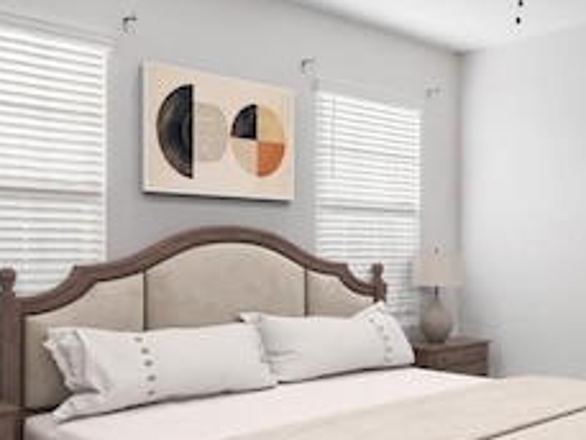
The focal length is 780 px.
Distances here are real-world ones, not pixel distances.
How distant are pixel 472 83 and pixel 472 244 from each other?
124 centimetres

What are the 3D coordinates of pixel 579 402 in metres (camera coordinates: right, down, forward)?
(1.23, 0.79, 3.17)

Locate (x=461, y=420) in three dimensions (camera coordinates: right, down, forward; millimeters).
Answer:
(658, 782, 2950)

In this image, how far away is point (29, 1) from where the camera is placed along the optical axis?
4089mm

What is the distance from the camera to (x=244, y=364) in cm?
391

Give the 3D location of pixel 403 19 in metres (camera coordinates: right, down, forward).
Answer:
(0.75, -1.32, 5.20)

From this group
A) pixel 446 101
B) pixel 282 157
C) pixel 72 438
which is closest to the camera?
pixel 72 438

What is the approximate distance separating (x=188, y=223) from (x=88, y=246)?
569 mm

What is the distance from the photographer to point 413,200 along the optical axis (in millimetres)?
5673

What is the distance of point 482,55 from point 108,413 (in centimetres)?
377

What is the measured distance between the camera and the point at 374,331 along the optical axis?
4.55 meters

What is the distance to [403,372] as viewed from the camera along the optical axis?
443 centimetres

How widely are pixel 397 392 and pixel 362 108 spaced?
7.47 feet

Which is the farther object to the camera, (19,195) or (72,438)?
(19,195)

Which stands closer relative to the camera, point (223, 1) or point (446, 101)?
point (223, 1)

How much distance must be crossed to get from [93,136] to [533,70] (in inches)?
118

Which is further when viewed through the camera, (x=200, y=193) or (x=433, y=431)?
(x=200, y=193)

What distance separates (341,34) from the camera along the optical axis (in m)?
5.28

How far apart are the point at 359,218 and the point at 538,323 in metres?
1.48

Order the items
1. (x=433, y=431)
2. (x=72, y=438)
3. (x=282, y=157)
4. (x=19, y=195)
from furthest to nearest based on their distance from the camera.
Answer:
(x=282, y=157), (x=19, y=195), (x=72, y=438), (x=433, y=431)

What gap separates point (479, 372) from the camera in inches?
208

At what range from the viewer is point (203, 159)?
15.1 ft

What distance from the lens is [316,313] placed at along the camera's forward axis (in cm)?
484
